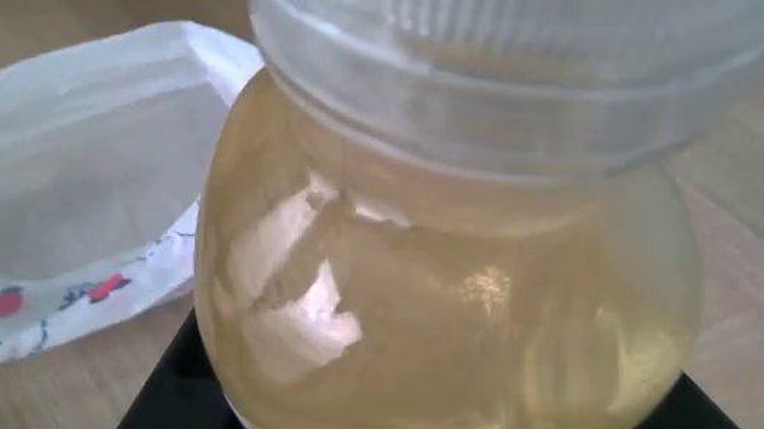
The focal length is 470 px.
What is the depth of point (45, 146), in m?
0.388
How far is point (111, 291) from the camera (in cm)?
32.7
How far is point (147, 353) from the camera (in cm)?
36.9
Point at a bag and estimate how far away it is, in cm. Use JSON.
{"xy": [51, 157], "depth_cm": 39.7}
